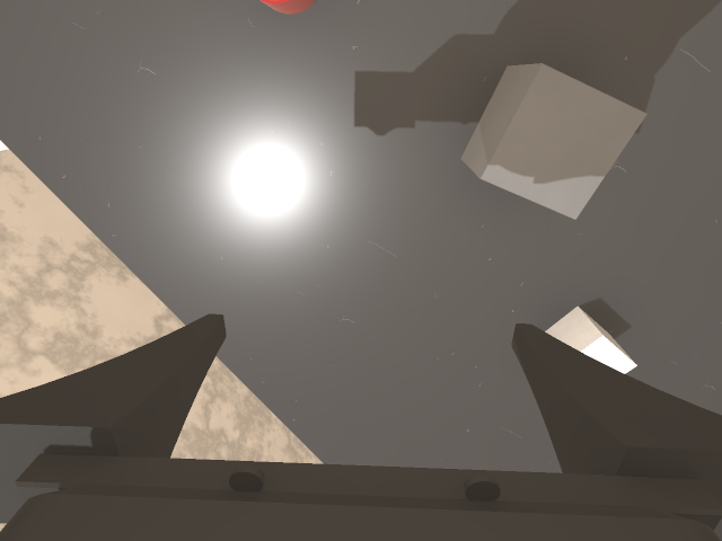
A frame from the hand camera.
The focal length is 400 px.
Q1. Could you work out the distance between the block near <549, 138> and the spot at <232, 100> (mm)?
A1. approx. 163 millimeters

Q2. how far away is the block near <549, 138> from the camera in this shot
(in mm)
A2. approx. 175 millimeters

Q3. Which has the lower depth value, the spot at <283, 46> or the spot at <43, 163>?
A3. the spot at <283, 46>

